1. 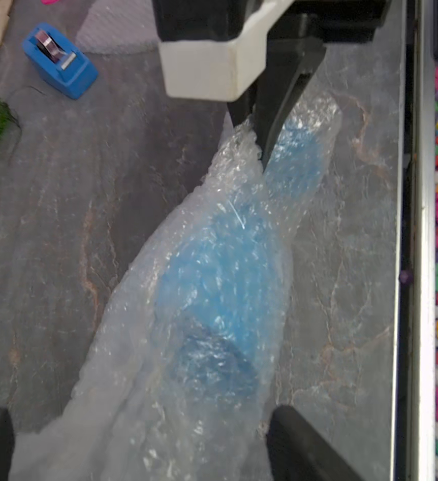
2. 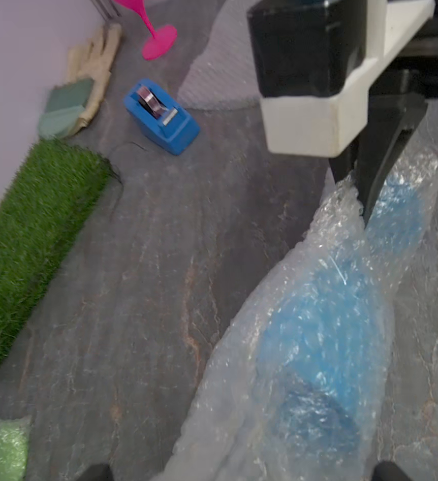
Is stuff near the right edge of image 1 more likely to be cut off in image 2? yes
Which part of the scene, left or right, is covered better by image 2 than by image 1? left
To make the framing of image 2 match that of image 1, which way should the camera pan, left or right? right
